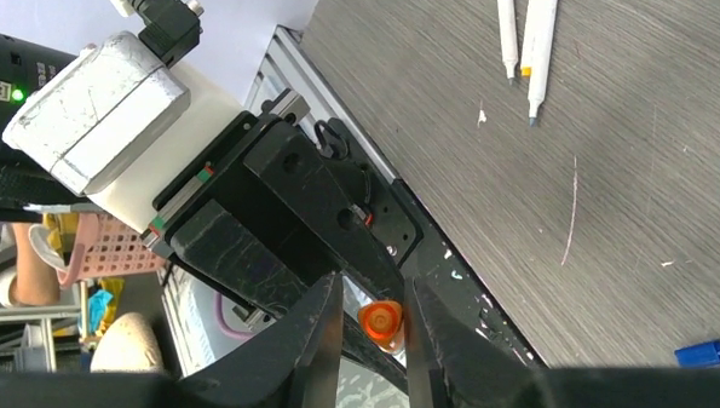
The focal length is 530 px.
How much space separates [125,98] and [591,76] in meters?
0.327

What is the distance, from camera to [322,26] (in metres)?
0.652

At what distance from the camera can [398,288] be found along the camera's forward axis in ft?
0.683

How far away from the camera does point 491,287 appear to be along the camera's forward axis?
0.421 m

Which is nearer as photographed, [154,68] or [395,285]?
[154,68]

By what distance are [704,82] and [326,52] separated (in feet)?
1.408

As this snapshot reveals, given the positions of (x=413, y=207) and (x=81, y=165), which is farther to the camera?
(x=413, y=207)

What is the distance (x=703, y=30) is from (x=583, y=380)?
36.0cm

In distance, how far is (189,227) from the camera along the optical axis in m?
0.180

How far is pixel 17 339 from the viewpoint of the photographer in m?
3.915

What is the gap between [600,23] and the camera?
1.197 feet

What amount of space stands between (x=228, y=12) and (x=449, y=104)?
36.8 cm

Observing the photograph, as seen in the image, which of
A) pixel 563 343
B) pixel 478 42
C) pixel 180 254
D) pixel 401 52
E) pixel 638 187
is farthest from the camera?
pixel 401 52

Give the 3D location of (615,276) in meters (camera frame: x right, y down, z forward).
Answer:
(0.172, 0.049, 0.343)

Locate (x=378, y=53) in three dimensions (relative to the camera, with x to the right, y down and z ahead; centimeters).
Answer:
(2.0, -15.9, 56.1)

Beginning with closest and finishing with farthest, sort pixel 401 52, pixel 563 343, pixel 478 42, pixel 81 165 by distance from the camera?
1. pixel 81 165
2. pixel 563 343
3. pixel 478 42
4. pixel 401 52

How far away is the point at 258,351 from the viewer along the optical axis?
0.087 meters

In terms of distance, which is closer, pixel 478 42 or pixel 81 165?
pixel 81 165

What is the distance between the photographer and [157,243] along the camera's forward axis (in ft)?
0.620

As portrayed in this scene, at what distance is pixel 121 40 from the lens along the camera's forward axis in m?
0.139

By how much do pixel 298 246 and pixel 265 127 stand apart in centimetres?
5.1

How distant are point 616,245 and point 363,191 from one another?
254 mm

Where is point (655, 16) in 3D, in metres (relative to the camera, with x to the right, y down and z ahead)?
(0.193, -0.123, 0.336)
